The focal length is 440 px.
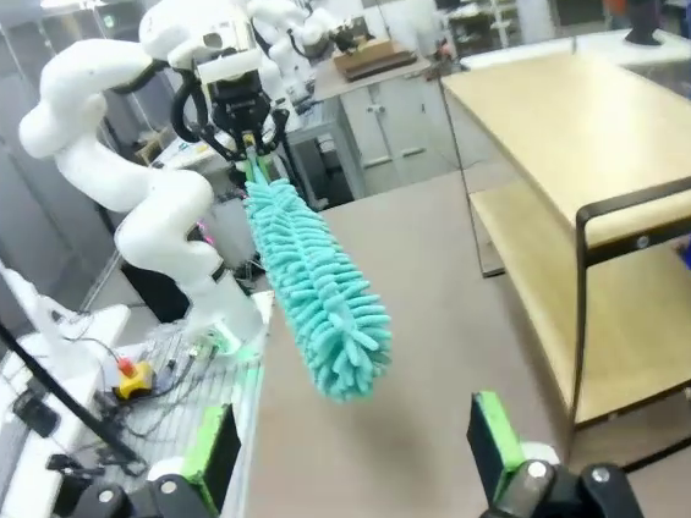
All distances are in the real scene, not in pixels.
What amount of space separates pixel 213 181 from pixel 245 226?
0.347 metres

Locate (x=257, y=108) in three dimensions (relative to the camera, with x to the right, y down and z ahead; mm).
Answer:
(-121, -211, 580)

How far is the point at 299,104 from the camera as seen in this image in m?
2.668

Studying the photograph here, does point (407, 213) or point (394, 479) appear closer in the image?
point (394, 479)

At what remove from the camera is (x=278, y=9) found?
2.238m

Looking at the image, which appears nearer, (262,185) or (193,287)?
(262,185)

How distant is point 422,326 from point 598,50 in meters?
1.728

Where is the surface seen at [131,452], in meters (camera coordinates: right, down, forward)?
(-0.390, 0.350, 0.682)

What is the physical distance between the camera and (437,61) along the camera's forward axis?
5742 mm

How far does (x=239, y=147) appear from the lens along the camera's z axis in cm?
58.3

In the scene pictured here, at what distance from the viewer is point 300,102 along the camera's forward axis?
2.659 metres

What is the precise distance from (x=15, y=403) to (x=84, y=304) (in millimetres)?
3320

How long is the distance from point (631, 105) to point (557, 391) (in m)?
0.358

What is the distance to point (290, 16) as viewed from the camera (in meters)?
2.216

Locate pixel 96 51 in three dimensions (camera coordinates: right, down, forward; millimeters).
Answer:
(-457, -392, 662)

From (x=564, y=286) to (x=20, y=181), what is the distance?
4.298 m

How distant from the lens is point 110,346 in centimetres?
101.5

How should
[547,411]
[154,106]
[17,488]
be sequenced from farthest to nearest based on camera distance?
[154,106] > [17,488] > [547,411]

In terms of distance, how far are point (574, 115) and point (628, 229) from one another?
17.9cm

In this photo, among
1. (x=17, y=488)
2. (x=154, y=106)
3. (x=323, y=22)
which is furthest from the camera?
(x=154, y=106)

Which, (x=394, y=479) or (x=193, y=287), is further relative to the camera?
(x=193, y=287)

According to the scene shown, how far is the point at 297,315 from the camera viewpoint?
0.359 meters

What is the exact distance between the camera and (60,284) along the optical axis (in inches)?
141.94
